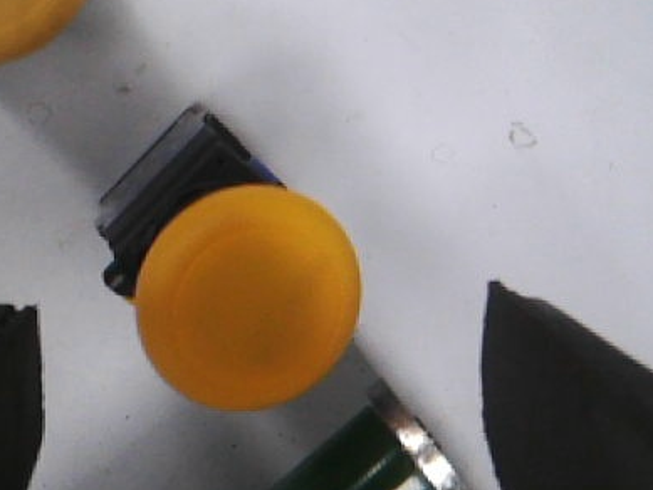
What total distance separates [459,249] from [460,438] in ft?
0.189

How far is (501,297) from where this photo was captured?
125 mm

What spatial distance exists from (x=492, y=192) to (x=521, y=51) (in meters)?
0.039

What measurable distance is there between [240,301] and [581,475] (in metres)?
0.059

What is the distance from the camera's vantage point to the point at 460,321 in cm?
24.0

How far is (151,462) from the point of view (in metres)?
0.220

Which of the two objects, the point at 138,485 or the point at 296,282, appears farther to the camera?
the point at 138,485

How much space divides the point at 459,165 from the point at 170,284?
0.116 m

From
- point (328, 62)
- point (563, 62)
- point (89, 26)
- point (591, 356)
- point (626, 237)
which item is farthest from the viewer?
point (626, 237)

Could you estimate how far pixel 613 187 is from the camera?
24.4 cm

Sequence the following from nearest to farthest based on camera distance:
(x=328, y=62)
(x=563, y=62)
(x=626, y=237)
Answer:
(x=328, y=62)
(x=563, y=62)
(x=626, y=237)

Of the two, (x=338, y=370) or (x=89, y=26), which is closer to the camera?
(x=89, y=26)

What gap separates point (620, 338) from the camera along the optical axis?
0.260m

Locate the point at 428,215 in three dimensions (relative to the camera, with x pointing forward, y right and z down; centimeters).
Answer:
(22.8, 2.8, -0.8)

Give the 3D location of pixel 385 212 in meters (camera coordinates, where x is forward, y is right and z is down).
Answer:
(0.224, 0.016, -0.009)

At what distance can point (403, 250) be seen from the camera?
22.9cm

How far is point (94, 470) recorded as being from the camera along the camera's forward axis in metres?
0.216

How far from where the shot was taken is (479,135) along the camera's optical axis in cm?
22.6

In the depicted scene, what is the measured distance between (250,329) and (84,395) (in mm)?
91

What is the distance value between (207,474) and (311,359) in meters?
0.098

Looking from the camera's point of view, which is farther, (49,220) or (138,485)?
(138,485)

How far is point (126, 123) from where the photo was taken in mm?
195

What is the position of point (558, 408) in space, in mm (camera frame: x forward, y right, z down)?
(104, 27, 19)
